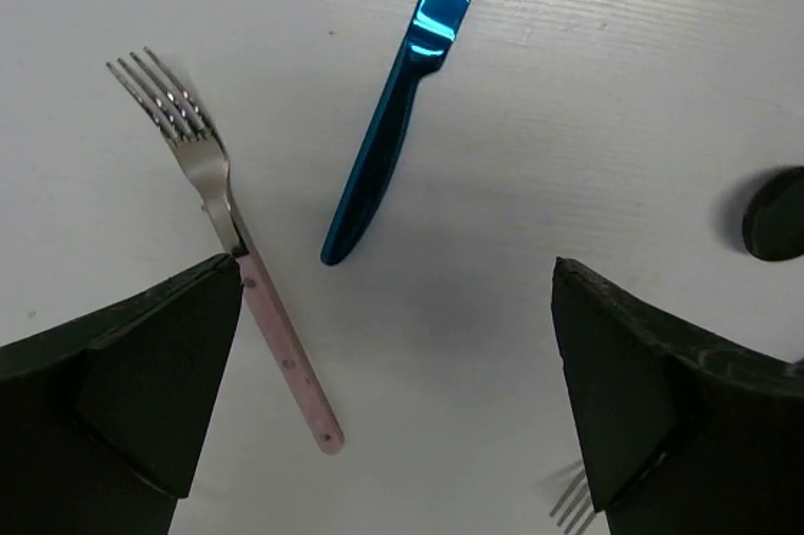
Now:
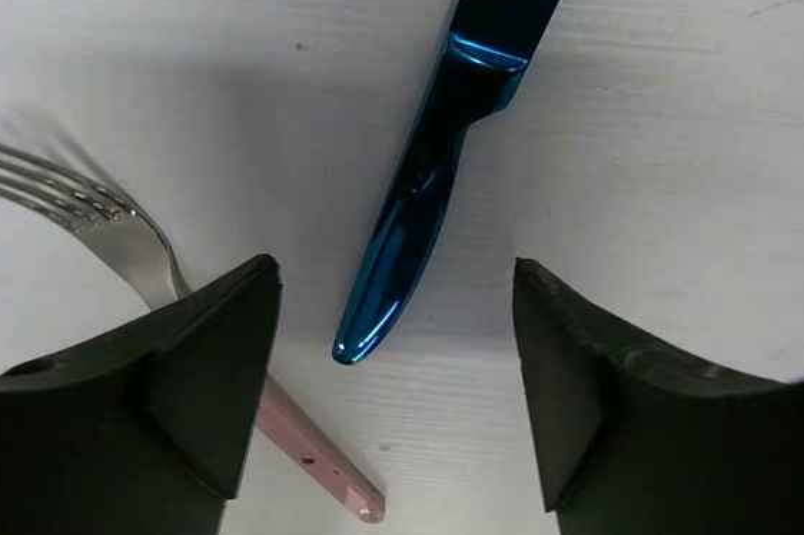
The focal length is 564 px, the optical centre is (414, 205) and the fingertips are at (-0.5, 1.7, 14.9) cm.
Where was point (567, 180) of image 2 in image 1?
[477, 127]
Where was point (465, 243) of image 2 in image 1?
[416, 172]
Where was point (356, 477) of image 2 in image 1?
[322, 395]
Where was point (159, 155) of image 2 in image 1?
[238, 94]
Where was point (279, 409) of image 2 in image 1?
[272, 302]
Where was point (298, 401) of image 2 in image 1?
[285, 302]
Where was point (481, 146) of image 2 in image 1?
[427, 102]
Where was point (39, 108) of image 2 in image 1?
[178, 54]
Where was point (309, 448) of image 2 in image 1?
[290, 350]
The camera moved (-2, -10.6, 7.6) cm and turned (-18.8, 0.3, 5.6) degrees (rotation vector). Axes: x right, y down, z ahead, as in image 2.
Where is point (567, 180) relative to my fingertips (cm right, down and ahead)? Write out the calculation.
In image 1: (477, 127)
Lens distortion: small
Corrected for the turn = (477, 127) rotated by (18.8, -0.3, -5.6) degrees = (462, -85)
Parallax in y = -85 - 180 = -265 px
Pixels from centre = -85 - 205 = -290 px
Depth = (focal length * move down - pixels from centre * move ahead) / parallax = (564 * (-10.6) - (-290) * 7.6) / (-265) = (-5978.4 - (-2204)) / (-265) = -3774.4 / (-265) = 14.2 cm
Right of the camera = (x - centre x) * depth / focal length = (567 - 414) * 14.2 / 564 = 3.9 cm
Down from the camera = (y - centre y) * depth / focal length = (180 - 205) * 14.2 / 564 = -0.6 cm
Offset = (right, down, depth) - fingertips = (3.9, -0.6, 14.2) - (-0.5, 1.7, 14.9) = (4.4, -2.3, -0.7) cm
Would closing now pinch that exact spot? no
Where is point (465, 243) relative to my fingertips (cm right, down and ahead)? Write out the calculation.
In image 1: (416, 172)
Lens distortion: small
Corrected for the turn = (416, 172) rotated by (18.8, -0.3, -5.6) degrees = (400, -24)
Parallax in y = -24 - 243 = -267 px
Pixels from centre = -24 - 205 = -229 px
Depth = (focal length * move down - pixels from centre * move ahead) / parallax = (564 * (-10.6) - (-229) * 7.6) / (-267) = (-5978.4 - (-1740.4)) / (-267) = -4238 / (-267) = 15.9 cm
Right of the camera = (x - centre x) * depth / focal length = (465 - 414) * 15.9 / 564 = 1.4 cm
Down from the camera = (y - centre y) * depth / focal length = (243 - 205) * 15.9 / 564 = 1.1 cm
Offset = (right, down, depth) - fingertips = (1.4, 1.1, 15.9) - (-0.5, 1.7, 14.9) = (1.9, -0.6, 1.0) cm
Would closing now pinch that exact spot? maybe
